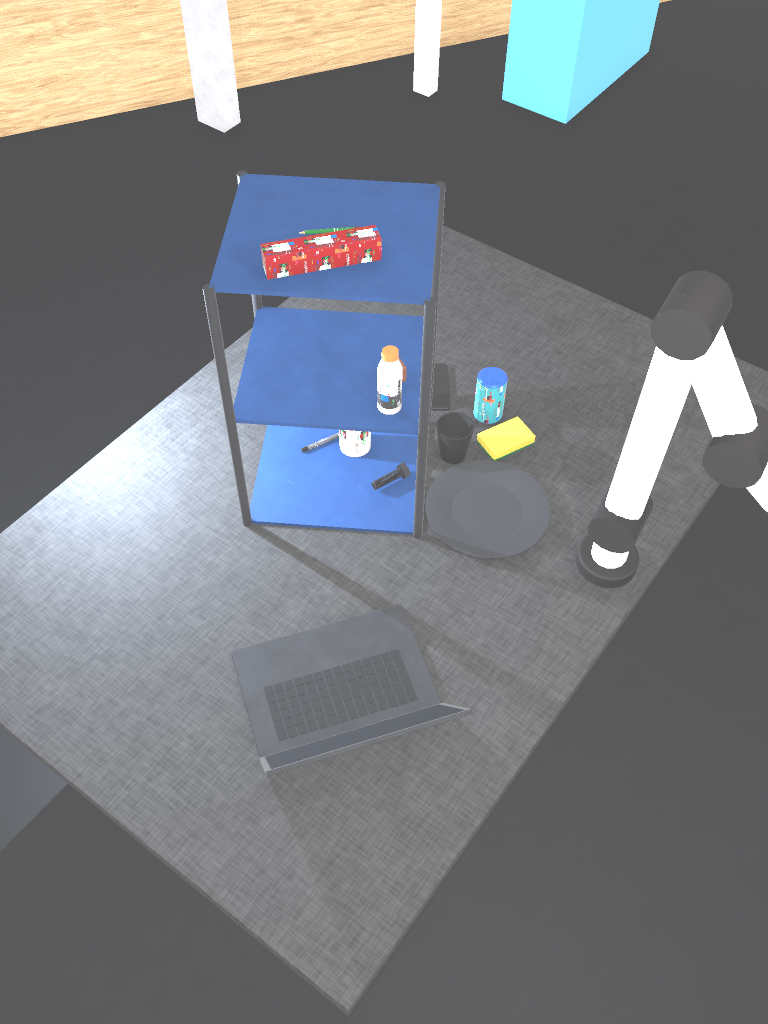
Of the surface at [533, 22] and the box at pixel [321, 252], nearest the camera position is the box at pixel [321, 252].
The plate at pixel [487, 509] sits 2.14 m from the camera.
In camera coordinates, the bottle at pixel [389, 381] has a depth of 1.81 m.
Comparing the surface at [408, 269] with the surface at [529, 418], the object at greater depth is the surface at [529, 418].
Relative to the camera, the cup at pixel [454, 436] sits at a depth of 2.23 m.
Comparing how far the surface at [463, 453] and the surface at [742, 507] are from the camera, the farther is the surface at [742, 507].
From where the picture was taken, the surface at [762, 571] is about 2.94 m away.
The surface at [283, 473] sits 2.19 m from the camera.
